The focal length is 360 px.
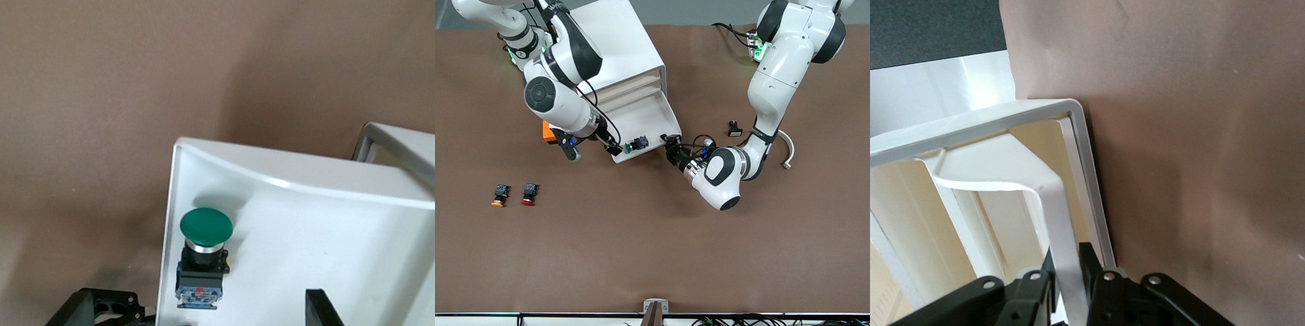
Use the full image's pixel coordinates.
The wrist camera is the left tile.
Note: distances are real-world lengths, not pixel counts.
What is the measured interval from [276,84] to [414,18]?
0.127 metres

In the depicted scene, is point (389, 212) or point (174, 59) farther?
point (174, 59)

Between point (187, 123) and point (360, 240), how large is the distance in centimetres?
18.1

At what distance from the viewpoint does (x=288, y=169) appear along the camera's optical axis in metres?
0.205

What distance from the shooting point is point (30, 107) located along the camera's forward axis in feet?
1.102

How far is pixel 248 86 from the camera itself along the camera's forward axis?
12.78 inches

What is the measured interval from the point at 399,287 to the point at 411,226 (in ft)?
0.187

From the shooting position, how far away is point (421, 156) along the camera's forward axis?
9.64 inches

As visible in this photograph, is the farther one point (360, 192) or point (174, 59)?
point (174, 59)

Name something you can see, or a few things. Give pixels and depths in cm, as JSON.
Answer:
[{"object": "button", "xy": [201, 255], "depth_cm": 24.9}]

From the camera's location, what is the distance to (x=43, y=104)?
1.096 feet

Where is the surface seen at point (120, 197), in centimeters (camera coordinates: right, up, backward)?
(-10.0, -3.5, -37.2)

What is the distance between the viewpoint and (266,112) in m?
0.334

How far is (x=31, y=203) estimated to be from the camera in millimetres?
376

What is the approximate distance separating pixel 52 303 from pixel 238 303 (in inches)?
10.09

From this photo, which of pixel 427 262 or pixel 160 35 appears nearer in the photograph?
pixel 427 262

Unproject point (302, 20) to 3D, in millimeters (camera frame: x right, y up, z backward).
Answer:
(71, 120, -302)

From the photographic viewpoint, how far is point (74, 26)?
30.7 cm
